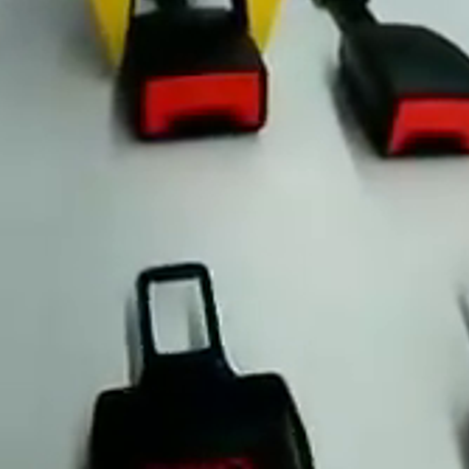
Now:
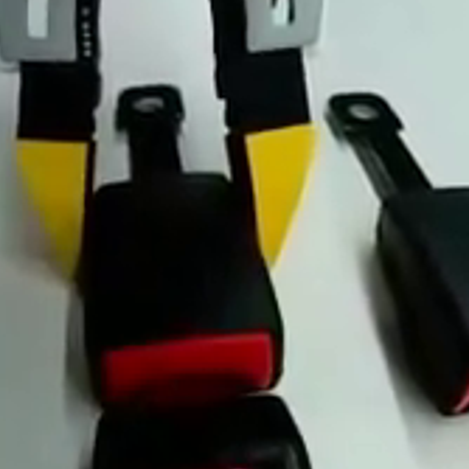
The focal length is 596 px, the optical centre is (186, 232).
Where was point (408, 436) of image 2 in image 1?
[358, 179]
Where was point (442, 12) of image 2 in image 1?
out of view
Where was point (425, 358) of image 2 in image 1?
[368, 122]
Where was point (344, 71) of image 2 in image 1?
out of view
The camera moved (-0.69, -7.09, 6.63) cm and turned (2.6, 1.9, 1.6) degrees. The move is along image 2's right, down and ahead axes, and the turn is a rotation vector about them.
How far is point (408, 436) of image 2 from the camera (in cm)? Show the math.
Match in image 1: (358, 179)
Lens distortion: too large to triangulate
Depth by eye ≈ 15.2 cm
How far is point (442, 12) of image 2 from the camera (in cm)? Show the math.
Match in image 1: out of view, so can't triangulate
Depth by eye ≈ 34.5 cm
